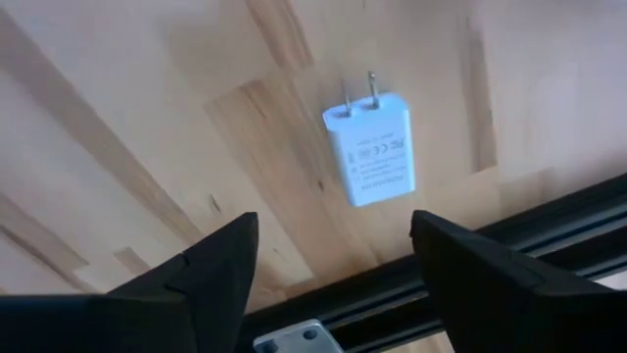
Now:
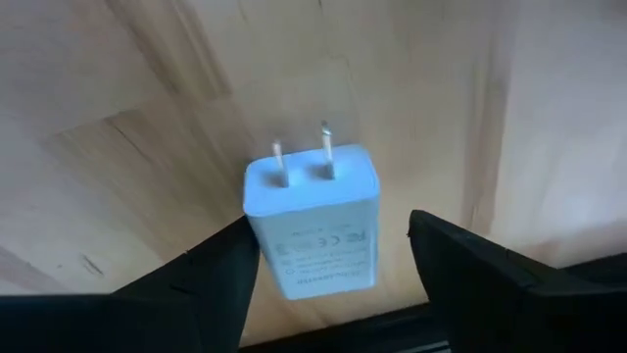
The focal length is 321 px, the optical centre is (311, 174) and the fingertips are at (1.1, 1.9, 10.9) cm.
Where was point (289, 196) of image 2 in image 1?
[352, 120]
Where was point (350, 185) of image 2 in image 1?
[389, 109]
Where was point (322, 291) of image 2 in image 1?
[379, 197]
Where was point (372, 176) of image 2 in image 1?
[403, 102]
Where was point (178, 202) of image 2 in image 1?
[278, 148]
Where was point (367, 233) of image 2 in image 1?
[405, 141]
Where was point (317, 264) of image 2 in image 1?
[374, 170]
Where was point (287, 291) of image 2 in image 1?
[356, 198]
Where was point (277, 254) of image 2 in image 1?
[348, 162]
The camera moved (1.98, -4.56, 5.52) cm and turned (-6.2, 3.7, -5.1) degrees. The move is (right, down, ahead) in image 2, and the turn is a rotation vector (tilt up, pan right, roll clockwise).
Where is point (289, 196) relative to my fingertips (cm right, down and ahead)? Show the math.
In image 1: (352, 120)
Lens distortion: small
Corrected for the turn = (352, 120) rotated by (6.2, -3.7, 5.1) degrees = (338, 87)
Shift in y = 87 − 196 = -109 px
Pixels from centre = 87 − 174 = -87 px
Depth = (focal length × move down − pixels from centre × move ahead) ÷ shift = (321 × (-4.56) − (-87) × 5.52) ÷ (-109) = (-1463.76 − (-480.24)) ÷ (-109) = -983.52 ÷ (-109) = 9.0 cm
Right of the camera = (x − centre x) × depth ÷ focal length = (289 − 311) × 9.0 ÷ 321 = -0.6 cm
Down from the camera = (y − centre y) × depth ÷ focal length = (196 − 174) × 9.0 ÷ 321 = 0.6 cm
From the fingertips = (right, down, depth) − fingertips = (-0.6, 0.6, 9.0) − (1.1, 1.9, 10.9) = (-1.7, -1.3, -1.9) cm
Between the fingers? no
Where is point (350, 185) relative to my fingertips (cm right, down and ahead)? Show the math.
In image 1: (389, 109)
Lens distortion: small
Corrected for the turn = (389, 109) rotated by (6.2, -3.7, 5.1) degrees = (376, 80)
Shift in y = 80 − 185 = -105 px
Pixels from centre = 80 − 174 = -94 px
Depth = (focal length × move down − pixels from centre × move ahead) ÷ shift = (321 × (-4.56) − (-94) × 5.52) ÷ (-105) = (-1463.76 − (-518.88)) ÷ (-105) = -944.88 ÷ (-105) = 9.0 cm
Right of the camera = (x − centre x) × depth ÷ focal length = (350 − 311) × 9.0 ÷ 321 = 1.1 cm
Down from the camera = (y − centre y) × depth ÷ focal length = (185 − 174) × 9.0 ÷ 321 = 0.3 cm
From the fingertips = (right, down, depth) − fingertips = (1.1, 0.3, 9.0) − (1.1, 1.9, 10.9) = (0.0, -1.6, -1.9) cm
Between the fingers? no
